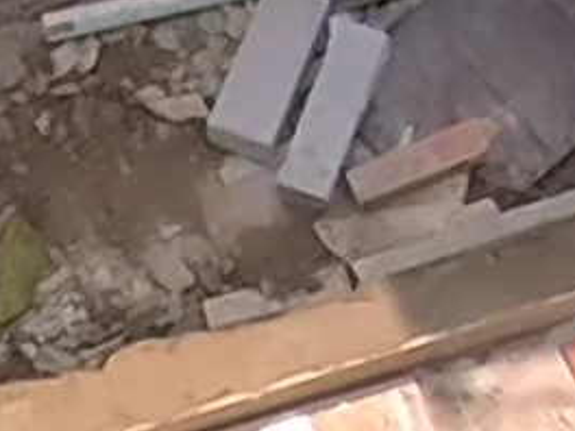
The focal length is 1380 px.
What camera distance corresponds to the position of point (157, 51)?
153.9 cm

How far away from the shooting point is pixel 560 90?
4.951 ft

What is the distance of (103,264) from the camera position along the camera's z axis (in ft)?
4.89

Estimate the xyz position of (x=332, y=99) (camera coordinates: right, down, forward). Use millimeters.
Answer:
(47, -123, 1464)

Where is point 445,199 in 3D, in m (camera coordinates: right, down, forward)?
(0.168, -0.017, 1.468)

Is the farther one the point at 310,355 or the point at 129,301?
the point at 129,301

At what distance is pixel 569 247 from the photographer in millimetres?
1375

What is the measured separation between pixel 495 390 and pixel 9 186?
560 millimetres

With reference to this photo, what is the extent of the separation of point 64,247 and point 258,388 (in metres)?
0.31

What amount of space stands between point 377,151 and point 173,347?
34.1cm

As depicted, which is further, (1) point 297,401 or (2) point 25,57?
(2) point 25,57

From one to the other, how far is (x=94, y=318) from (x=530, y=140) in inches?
19.84

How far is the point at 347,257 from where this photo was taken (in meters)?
1.49

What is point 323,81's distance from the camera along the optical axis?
1.48 m

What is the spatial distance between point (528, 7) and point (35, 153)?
56.5cm

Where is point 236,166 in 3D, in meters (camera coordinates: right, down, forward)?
(-0.054, -0.052, 1.489)

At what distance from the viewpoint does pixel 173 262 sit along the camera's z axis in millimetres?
1491

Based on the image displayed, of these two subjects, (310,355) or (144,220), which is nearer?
(310,355)

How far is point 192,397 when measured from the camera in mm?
1318

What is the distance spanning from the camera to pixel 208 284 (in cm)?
149.0

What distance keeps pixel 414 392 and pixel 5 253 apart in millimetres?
460
